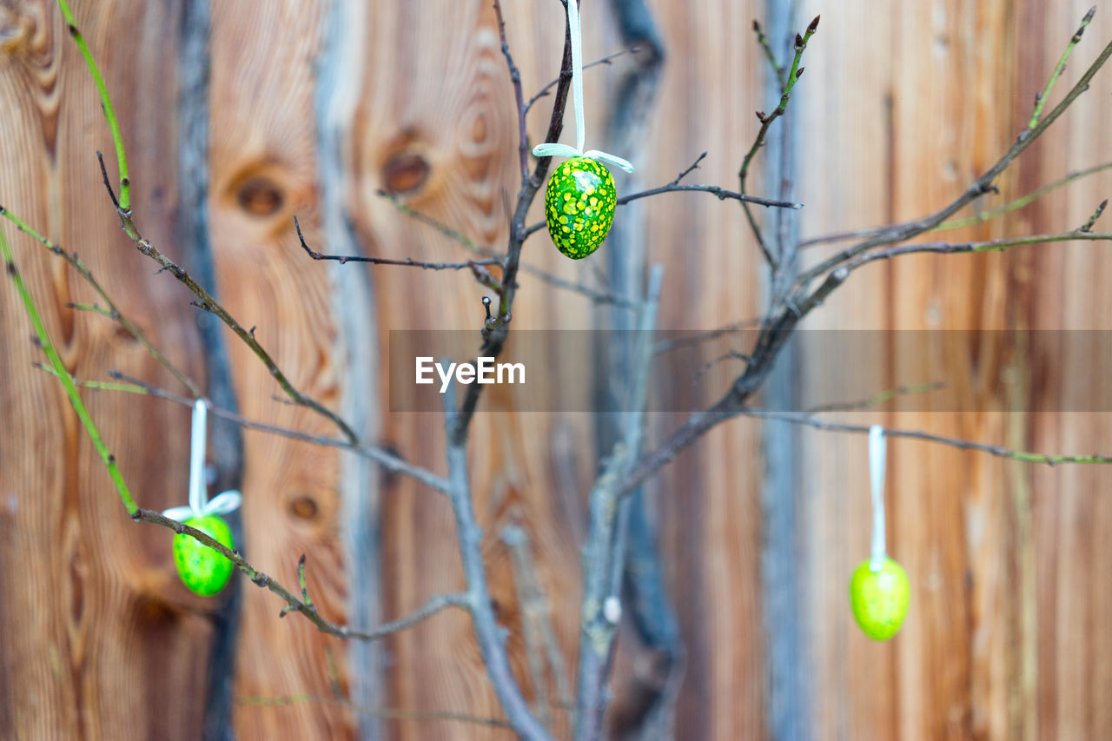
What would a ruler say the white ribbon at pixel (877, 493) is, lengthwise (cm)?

Roughly 7.1 cm

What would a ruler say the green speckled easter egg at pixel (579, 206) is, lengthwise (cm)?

Roughly 4.0 cm

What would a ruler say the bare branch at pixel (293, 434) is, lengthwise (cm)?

Roughly 19.5 cm

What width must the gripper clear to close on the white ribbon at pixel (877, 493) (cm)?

Roughly 0.5 cm

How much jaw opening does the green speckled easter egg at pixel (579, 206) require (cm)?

Roughly 2.6 cm

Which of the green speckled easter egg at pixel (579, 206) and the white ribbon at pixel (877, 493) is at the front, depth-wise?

The green speckled easter egg

